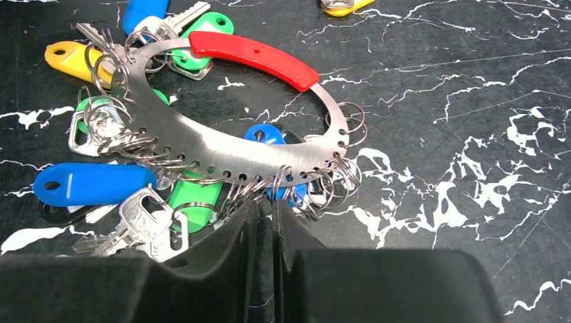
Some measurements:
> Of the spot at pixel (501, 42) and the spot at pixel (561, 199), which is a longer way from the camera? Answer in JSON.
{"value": "spot at pixel (501, 42)"}
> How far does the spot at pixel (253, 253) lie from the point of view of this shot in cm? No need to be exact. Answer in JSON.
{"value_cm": 15}
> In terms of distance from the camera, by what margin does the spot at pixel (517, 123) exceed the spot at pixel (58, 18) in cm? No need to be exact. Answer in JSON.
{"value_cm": 3}
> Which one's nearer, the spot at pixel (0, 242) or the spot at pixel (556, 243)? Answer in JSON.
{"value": "spot at pixel (0, 242)"}
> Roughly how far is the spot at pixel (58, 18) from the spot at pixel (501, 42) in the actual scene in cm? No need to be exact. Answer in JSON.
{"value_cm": 31}
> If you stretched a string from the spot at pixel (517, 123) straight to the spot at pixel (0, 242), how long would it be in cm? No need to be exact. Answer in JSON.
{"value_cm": 31}
